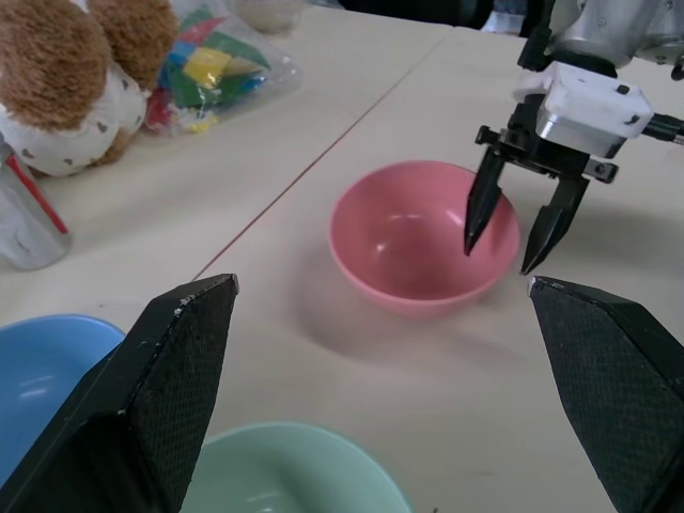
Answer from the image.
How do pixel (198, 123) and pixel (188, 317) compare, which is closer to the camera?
Pixel (188, 317)
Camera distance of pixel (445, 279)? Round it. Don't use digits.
Thirty centimetres
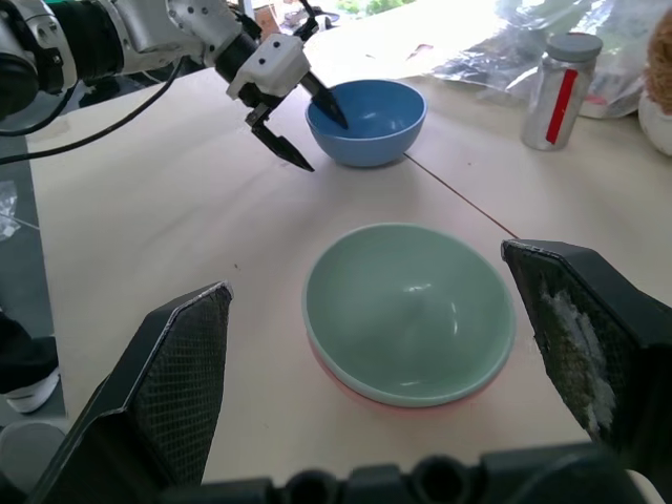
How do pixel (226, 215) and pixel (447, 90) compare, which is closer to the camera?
Pixel (226, 215)
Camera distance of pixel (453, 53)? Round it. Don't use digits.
Fifty-four centimetres
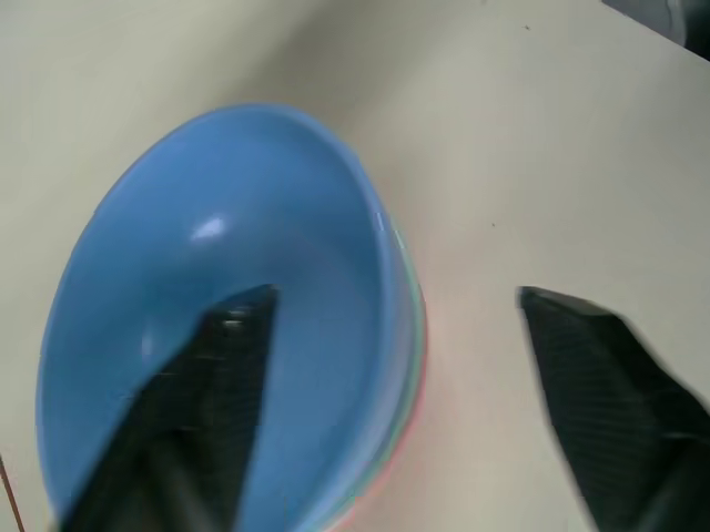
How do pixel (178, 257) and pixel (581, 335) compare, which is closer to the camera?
Pixel (581, 335)
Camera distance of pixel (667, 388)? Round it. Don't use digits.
Six centimetres
